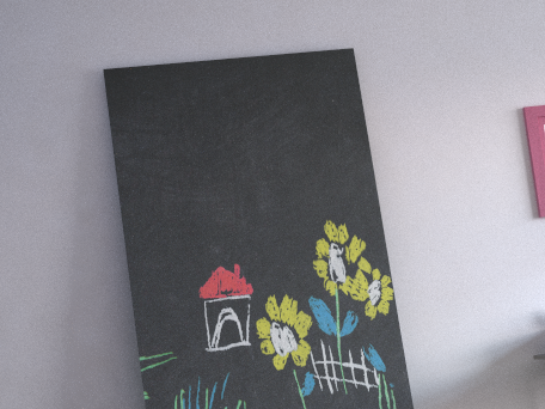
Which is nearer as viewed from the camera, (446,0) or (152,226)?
(152,226)

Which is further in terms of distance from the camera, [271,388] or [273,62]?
[273,62]

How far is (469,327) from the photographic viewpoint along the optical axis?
405cm

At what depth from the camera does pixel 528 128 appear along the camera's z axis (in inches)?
165

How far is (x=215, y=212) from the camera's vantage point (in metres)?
3.87

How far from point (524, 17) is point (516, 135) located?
1.59 feet

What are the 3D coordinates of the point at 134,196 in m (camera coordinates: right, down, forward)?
(-0.50, -0.03, 3.84)

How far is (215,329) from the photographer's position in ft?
12.4

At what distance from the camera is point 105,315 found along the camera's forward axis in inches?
151

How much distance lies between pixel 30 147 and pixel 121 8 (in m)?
0.63

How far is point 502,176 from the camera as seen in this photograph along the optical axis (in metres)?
4.16

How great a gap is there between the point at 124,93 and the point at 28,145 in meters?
0.40

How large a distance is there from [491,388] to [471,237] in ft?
1.92

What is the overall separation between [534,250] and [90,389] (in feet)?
5.87

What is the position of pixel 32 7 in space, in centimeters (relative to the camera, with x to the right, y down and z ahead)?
(-89, -73, 398)

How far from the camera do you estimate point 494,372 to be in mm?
4037

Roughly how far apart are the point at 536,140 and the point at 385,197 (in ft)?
2.14

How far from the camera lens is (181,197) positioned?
387 centimetres

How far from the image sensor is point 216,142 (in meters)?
3.94

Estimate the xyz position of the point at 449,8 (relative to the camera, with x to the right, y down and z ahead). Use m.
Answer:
(0.70, -0.77, 4.24)
